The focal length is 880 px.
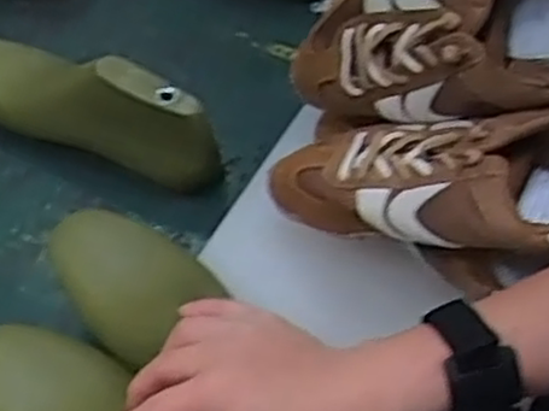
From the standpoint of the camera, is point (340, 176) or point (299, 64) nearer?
point (340, 176)

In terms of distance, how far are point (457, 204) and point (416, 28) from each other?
0.384ft

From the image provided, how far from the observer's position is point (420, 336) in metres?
0.442

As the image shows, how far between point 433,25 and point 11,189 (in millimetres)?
364

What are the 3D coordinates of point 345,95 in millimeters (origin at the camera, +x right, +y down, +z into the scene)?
(48, -74, 597)

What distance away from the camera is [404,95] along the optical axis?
22.33 inches

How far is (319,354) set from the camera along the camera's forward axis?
44.0 centimetres

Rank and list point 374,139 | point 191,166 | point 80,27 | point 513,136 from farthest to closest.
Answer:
point 80,27
point 191,166
point 374,139
point 513,136

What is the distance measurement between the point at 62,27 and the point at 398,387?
1.879 feet

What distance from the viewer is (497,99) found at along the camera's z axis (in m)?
0.525

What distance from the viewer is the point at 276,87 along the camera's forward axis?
2.625 ft

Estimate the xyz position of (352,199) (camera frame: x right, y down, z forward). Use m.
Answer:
(0.049, -0.004, 0.547)

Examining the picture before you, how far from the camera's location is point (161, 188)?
2.366 ft

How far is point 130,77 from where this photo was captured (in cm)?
66.7

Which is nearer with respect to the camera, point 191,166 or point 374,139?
point 374,139

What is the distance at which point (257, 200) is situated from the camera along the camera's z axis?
2.006ft

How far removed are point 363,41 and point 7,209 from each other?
0.311 meters

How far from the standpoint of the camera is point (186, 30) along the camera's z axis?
82.0 cm

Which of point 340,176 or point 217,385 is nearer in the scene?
point 217,385

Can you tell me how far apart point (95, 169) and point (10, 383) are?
0.254 meters

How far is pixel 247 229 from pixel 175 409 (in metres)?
0.192

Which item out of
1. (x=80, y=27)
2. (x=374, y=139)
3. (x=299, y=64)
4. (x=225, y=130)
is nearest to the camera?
(x=374, y=139)

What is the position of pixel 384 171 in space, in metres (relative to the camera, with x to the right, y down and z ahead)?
(0.067, -0.021, 0.540)
